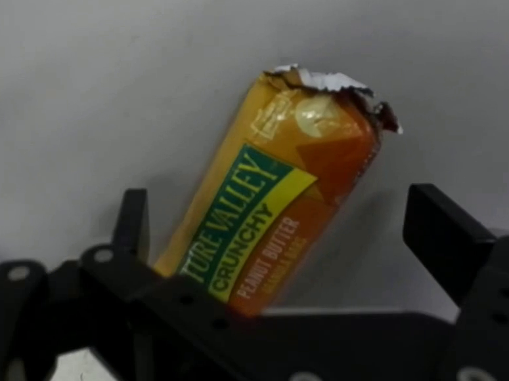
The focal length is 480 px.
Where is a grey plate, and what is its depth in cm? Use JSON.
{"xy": [73, 39], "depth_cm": 15.9}
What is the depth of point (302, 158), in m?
0.141
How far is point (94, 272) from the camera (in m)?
0.106
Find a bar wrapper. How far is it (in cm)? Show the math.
Pixel: (301, 145)
Edges: (219, 147), (325, 226)
Size in the image = √((325 - 219)² + (226 - 147)²) = 132 px
Real size ≈ 4.1 cm
Depth = focal length · real size / size in the image = 480 · 4.1 / 132 = 14.9 cm
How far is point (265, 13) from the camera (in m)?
0.153
